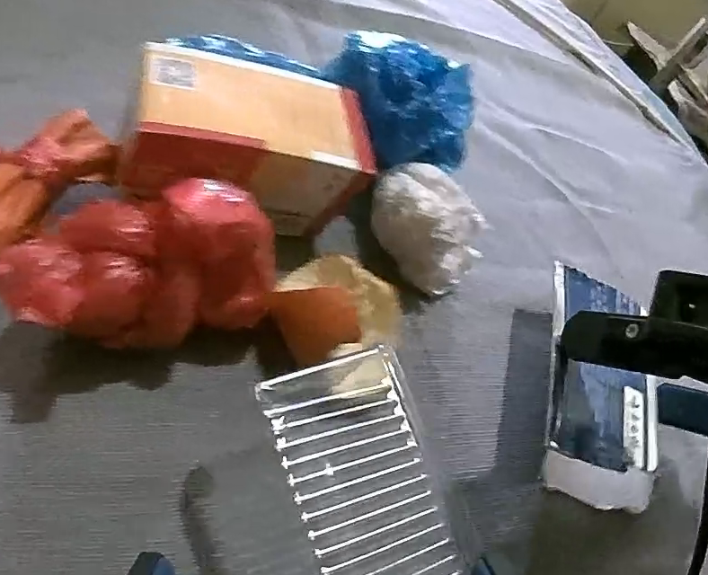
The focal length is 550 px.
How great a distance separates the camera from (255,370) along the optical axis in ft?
0.592

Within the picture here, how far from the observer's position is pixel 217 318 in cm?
16.5

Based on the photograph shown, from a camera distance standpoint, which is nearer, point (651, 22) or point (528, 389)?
point (528, 389)

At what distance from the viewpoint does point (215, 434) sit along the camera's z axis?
16.3 centimetres

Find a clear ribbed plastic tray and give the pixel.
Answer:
(353, 513)

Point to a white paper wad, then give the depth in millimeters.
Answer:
(423, 227), 203 millimeters

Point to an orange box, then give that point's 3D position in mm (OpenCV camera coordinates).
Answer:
[245, 136], at (-33, -49, 168)

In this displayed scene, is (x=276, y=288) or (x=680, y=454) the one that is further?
(x=680, y=454)

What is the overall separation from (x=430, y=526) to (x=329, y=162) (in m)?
0.126

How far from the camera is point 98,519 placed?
0.135 metres

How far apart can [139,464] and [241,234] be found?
0.074 meters

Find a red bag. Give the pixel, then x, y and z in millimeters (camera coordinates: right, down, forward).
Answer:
(141,262), at (-59, -9, 147)

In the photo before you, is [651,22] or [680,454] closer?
[680,454]

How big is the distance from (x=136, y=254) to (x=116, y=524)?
7.7 centimetres

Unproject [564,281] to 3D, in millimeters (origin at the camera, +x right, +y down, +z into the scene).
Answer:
(86, -5, 217)

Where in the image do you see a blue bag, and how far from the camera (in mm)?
(407, 91), 213 mm

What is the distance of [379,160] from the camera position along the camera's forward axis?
22.1 centimetres

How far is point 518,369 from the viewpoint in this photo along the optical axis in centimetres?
22.4

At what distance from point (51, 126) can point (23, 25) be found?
134 mm

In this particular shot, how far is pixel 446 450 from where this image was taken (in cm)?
18.9

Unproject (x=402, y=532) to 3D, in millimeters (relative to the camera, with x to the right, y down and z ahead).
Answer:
(17, 79, 166)

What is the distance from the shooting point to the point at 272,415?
0.173m
